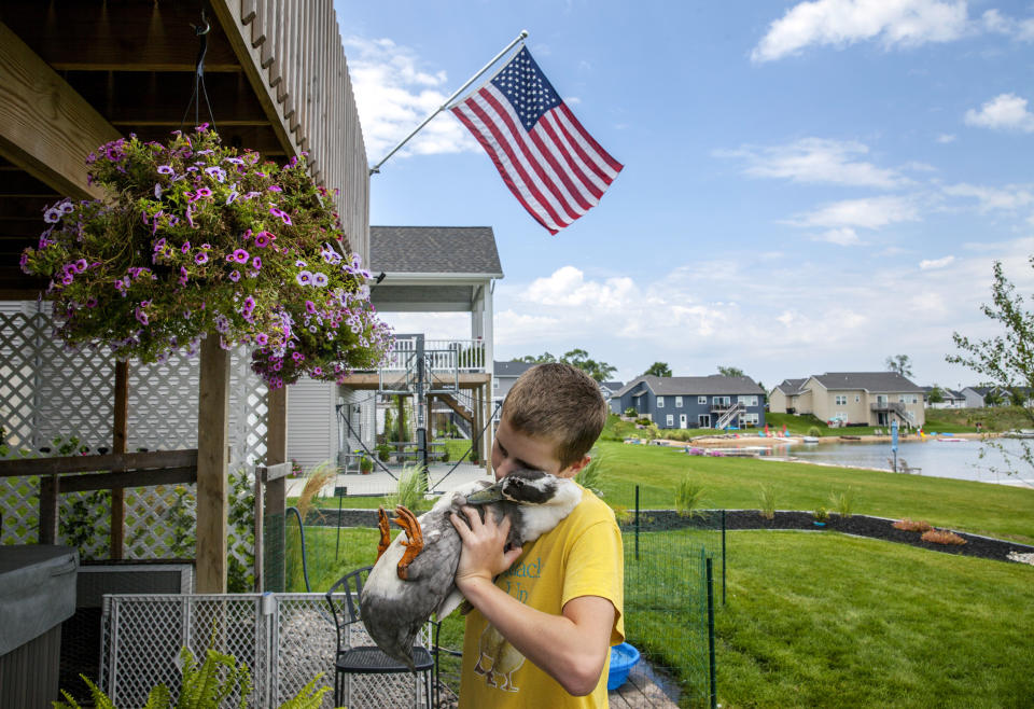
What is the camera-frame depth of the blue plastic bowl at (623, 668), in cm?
411.7
